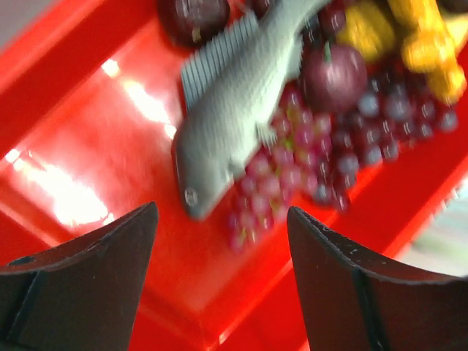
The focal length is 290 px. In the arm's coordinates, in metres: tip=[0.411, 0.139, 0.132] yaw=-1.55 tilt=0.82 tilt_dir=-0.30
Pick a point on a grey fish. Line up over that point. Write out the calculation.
Grey fish: at (235, 80)
Where the gripper would land: (194, 189)
Offset right in the image ≈ 0.025 m
Offset up in the image ≈ 0.080 m
Image right, in the arm's axes = (cos(yaw), sin(yaw)) = (cos(-1.55), sin(-1.55)) = (0.021, -1.000)
Image up, in the arm's axes = (-sin(yaw), cos(yaw)) = (1.000, 0.021)
Move = offset right · image right + offset up · image up = 0.025 · (0.021, -1.000) + 0.080 · (1.000, 0.021) = (0.081, -0.023) m
Target = tip + move = (0.411, 0.139) + (0.081, -0.023) = (0.492, 0.116) m
Length of the move = √(0.081² + (-0.023)²) = 0.084 m
Lined up already (within 0.02 m)? 0.084 ≥ 0.02, so no
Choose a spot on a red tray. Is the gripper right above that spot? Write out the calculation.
Red tray: at (91, 107)
Where the gripper would land: (194, 189)
Offset right in the image ≈ -0.075 m
Offset up in the image ≈ 0.063 m
Image right, in the arm's axes = (cos(yaw), sin(yaw)) = (cos(-1.55), sin(-1.55)) = (0.021, -1.000)
Image up, in the arm's axes = (-sin(yaw), cos(yaw)) = (1.000, 0.021)
Move = offset right · image right + offset up · image up = -0.075 · (0.021, -1.000) + 0.063 · (1.000, 0.021) = (0.061, 0.076) m
Target = tip + move = (0.411, 0.139) + (0.061, 0.076) = (0.472, 0.215) m
Length of the move = √(0.061² + 0.076²) = 0.097 m
Lined up (within 0.02 m)? 0.097 ≥ 0.02, so no
